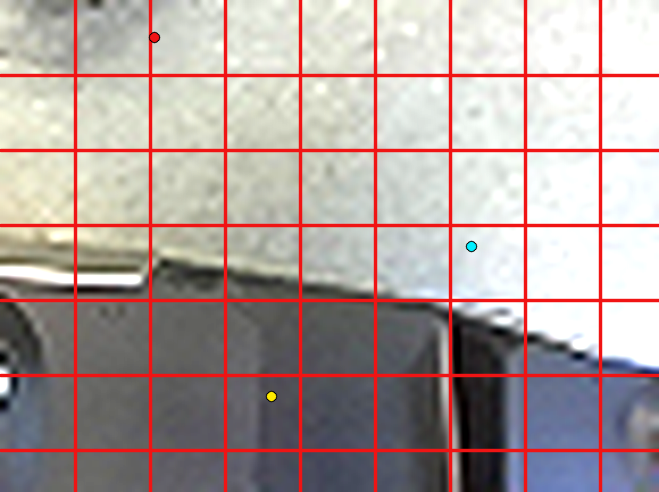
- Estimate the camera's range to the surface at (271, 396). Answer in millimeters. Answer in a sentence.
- The surface at (271, 396) sits 488mm from the camera.
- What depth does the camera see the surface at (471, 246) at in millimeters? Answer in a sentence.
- The distance between the lens and the surface at (471, 246) is 944mm.
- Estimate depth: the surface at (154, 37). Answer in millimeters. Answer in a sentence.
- The distance from the camera to the surface at (154, 37) is 691mm.
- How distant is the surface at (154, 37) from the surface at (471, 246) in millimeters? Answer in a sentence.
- Taking depth into account, the surface at (471, 246) and the surface at (154, 37) are 457mm apart.
